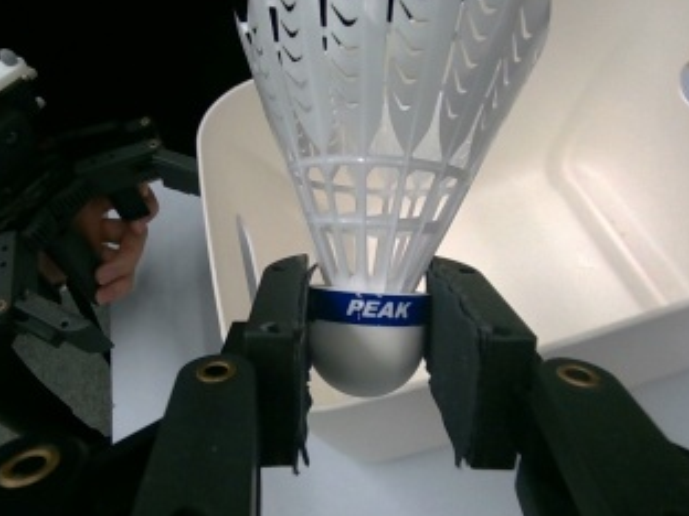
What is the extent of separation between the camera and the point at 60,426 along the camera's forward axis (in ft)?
1.74

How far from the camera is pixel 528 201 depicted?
35.6cm

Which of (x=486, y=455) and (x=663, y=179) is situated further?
(x=663, y=179)

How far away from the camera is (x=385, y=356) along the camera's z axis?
82mm

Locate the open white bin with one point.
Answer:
(626,215)

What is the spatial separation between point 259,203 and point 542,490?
0.24m

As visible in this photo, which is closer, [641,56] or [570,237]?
[641,56]

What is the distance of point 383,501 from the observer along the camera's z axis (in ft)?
0.89

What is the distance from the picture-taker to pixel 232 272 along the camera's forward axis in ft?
0.67

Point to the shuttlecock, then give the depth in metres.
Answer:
(383, 159), 0.071 metres

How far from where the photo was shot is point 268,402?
0.236ft

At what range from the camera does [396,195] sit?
7.3cm

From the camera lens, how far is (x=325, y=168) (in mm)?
73

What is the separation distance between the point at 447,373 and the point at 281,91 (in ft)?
0.17

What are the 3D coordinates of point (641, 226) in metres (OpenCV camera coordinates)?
(0.195, -0.021, 0.326)

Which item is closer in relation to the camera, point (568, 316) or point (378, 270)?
point (378, 270)

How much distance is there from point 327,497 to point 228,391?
0.24m

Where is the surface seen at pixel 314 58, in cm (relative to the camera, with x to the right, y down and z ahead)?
(-0.4, -2.8, 6.8)

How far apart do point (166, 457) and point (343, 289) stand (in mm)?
39
